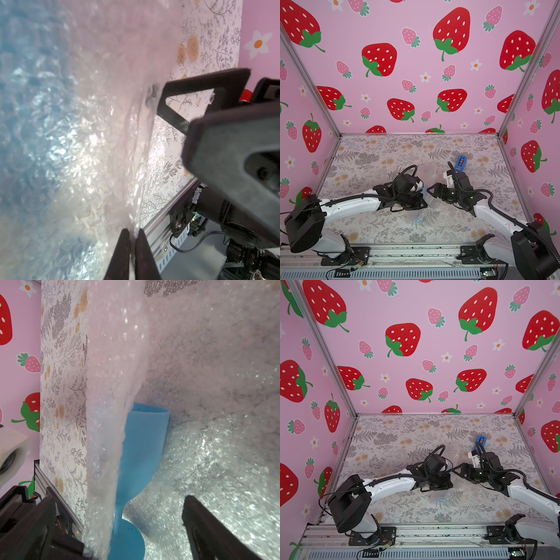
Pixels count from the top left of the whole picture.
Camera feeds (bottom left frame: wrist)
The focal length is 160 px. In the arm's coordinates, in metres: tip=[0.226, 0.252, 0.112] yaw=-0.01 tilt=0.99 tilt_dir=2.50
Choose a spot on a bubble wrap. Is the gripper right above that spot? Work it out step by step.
Bubble wrap: pixel (236, 449)
Spot straight below the gripper: (197, 474)
Error right in the picture ≈ 0.033 m
Error up in the picture ≈ 0.027 m
Picture right, in the arm's axes = (cos(yaw), sin(yaw)) = (cos(-0.01), sin(-0.01)) = (1.000, -0.010)
Picture up, in the arm's axes = (-sin(yaw), cos(yaw)) = (0.010, 1.000)
Move = error right × picture right + error up × picture up = 0.033 × (1.000, -0.010) + 0.027 × (0.010, 1.000) = (0.033, 0.027) m
Target = tip + move = (0.226, 0.252) + (0.033, 0.027) = (0.259, 0.279) m
Distance to move = √(0.033² + 0.027²) = 0.043 m
Lined up (within 0.02 m)? 0.043 ≥ 0.02, so no
